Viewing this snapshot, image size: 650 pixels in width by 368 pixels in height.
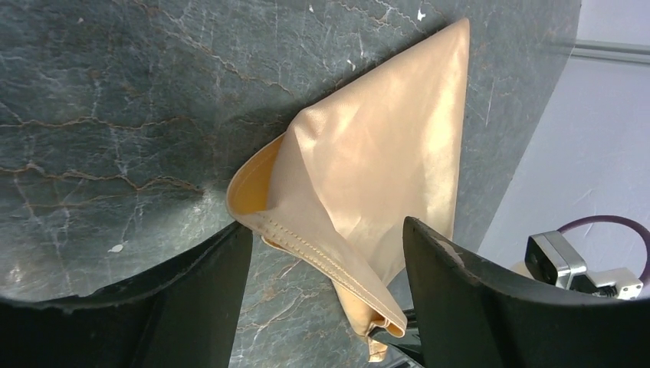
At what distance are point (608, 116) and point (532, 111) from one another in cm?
20.6

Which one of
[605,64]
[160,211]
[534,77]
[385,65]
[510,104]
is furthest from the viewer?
[605,64]

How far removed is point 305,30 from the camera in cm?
16.1

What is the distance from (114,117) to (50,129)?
1.8 centimetres

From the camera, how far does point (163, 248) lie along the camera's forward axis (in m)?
0.146

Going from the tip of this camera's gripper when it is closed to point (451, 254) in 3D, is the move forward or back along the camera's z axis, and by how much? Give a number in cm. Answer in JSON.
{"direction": "back", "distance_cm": 5.0}

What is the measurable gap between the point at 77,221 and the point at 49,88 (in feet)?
0.152

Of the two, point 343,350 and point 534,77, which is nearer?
point 343,350

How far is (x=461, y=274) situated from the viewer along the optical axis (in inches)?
3.34

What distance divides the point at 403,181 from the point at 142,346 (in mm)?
247

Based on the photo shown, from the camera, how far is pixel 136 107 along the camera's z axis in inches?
4.62

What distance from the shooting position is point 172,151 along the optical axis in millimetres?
133

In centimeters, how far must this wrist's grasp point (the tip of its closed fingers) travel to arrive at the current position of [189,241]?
6.5

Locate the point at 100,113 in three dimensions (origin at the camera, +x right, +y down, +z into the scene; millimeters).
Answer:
(-77, -24, 110)

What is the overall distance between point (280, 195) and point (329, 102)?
7.0 cm

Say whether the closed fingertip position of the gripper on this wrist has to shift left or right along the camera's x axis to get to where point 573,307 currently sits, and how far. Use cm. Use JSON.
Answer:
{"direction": "right", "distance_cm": 3.5}

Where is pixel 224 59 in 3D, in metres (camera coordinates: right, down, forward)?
(-0.043, -0.052, 0.136)

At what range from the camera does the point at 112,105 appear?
0.111 meters

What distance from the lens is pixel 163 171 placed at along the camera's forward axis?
133 millimetres

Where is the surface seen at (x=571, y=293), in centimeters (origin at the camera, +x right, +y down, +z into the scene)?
(5.2, 2.3, 7.0)

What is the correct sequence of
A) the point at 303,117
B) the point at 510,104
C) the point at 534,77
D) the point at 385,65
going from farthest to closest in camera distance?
the point at 534,77 → the point at 510,104 → the point at 385,65 → the point at 303,117

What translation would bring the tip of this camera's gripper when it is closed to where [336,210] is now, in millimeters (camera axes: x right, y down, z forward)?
(6, -1, 79)

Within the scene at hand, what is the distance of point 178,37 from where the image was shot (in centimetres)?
11.9

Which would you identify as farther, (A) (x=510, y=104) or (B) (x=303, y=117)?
(A) (x=510, y=104)

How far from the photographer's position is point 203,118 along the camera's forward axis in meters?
0.138

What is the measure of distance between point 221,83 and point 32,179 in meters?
0.072

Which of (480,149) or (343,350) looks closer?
(343,350)
